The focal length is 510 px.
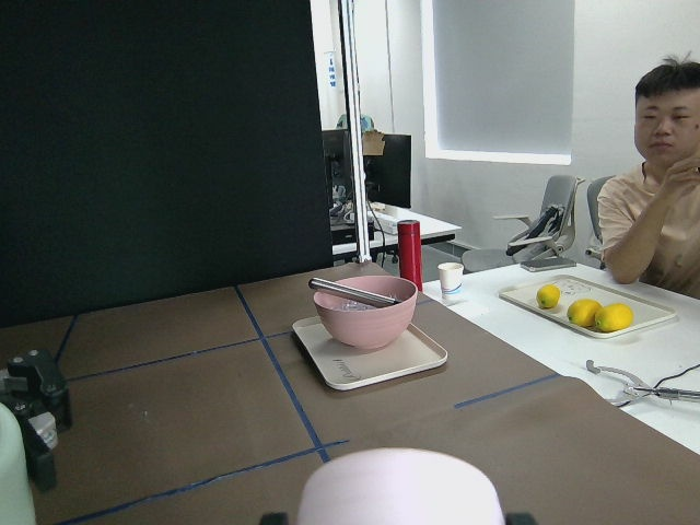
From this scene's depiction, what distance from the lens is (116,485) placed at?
65.2 centimetres

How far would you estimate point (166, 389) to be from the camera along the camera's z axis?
91.4 cm

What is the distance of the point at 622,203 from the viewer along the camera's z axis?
137.8 cm

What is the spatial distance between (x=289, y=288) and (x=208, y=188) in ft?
1.133

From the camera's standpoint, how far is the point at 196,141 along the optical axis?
128.9cm

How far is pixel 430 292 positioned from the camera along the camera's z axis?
1475 millimetres

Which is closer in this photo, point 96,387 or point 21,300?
point 96,387

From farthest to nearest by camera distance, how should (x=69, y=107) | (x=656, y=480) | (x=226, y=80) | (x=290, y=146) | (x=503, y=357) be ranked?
(x=290, y=146) > (x=226, y=80) > (x=69, y=107) > (x=503, y=357) > (x=656, y=480)

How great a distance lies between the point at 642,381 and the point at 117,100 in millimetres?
1290

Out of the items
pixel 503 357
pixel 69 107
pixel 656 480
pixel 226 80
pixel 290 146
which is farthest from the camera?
pixel 290 146

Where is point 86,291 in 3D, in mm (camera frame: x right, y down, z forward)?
(-658, 76, 1258)

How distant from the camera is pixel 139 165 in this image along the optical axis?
1.253 m

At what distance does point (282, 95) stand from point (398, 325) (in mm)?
756

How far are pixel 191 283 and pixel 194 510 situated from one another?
2.704 ft

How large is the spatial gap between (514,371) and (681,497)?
339 mm

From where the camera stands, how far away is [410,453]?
14.1 cm

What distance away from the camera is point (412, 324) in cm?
103.2

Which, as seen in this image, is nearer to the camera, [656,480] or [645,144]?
[656,480]

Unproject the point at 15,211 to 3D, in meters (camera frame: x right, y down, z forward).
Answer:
(-0.786, -0.115, 1.181)

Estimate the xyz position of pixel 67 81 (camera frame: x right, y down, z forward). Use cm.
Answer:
(-65.8, -41.6, 116.9)

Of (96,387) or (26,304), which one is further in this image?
(26,304)

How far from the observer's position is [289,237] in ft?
4.645

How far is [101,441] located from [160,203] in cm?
67.6
